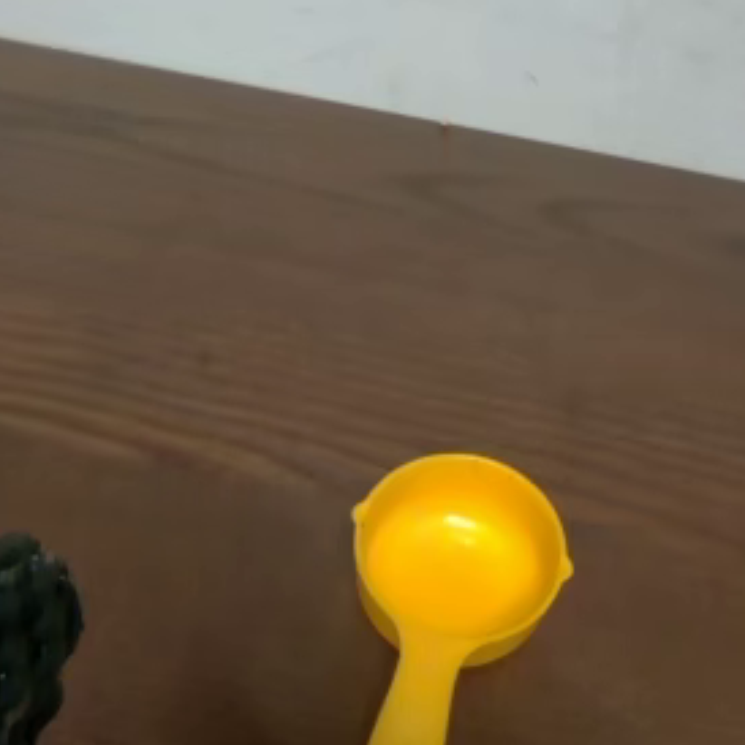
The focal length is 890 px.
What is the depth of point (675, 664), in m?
0.28
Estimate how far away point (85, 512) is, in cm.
29.1
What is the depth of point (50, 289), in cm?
38.3
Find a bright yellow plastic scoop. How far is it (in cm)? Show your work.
Position in the image: (460, 536)
Edges: (368, 613), (547, 606)
Span in the image = √((547 - 368)² + (613 - 606)²) = 179 px
True span ≈ 5.4 cm
Depth = focal length × true span / span in the image = 890 × 5.4 / 179 = 26.8 cm
